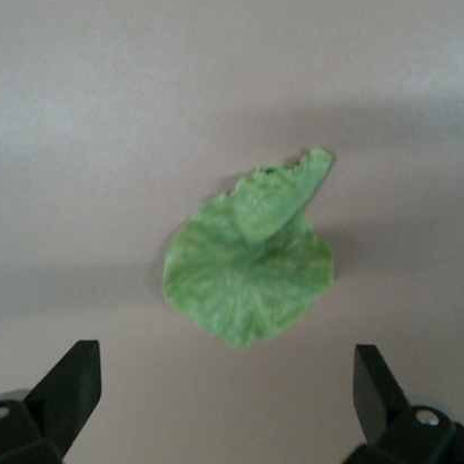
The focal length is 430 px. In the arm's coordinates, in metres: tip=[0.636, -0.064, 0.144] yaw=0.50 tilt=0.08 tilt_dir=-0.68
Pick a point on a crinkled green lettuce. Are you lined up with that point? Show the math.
Crinkled green lettuce: pixel (247, 264)
Where the gripper would land: (234, 264)
Error right in the image ≈ 0.009 m
Error up in the image ≈ 0.001 m
Image right, in the arm's axes = (cos(yaw), sin(yaw)) = (cos(0.50), sin(0.50)) = (0.878, 0.479)
Image up, in the arm's axes = (-sin(yaw), cos(yaw)) = (-0.479, 0.878)
Move = error right × image right + error up × image up = 0.009 × (0.878, 0.479) + 0.001 × (-0.479, 0.878) = (0.007, 0.005) m
Target = tip + move = (0.636, -0.064) + (0.007, 0.005) = (0.643, -0.059) m
Length of the move = √(0.007² + 0.005²) = 0.009 m
Lined up (within 0.02 m)? 0.009 < 0.02, so yes
